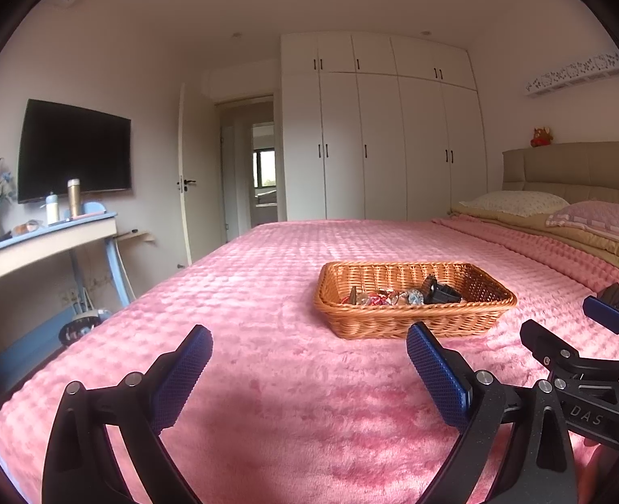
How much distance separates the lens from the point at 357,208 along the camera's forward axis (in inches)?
86.97

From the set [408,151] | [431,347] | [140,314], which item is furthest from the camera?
[408,151]

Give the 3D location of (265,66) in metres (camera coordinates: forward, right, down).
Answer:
(2.296, -0.520, -2.189)

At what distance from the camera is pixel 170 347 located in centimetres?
28.2

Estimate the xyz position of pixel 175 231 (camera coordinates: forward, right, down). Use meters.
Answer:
(2.037, -1.222, -0.190)

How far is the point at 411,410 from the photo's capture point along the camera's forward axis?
0.592ft

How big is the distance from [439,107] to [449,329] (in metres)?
2.494

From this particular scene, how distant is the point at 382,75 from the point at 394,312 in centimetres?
247.2

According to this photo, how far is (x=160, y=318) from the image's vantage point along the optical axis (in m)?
0.362

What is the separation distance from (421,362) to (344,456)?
123 millimetres

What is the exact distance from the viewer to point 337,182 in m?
2.162

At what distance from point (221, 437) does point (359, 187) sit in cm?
220.0

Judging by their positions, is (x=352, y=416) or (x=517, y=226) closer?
(x=352, y=416)

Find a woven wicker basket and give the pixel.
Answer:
(409, 319)

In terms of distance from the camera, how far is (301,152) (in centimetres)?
210.9

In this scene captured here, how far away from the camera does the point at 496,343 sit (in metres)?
0.251

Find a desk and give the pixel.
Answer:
(52, 237)

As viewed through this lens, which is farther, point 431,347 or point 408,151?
point 408,151

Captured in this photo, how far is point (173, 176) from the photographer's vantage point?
1.964 m
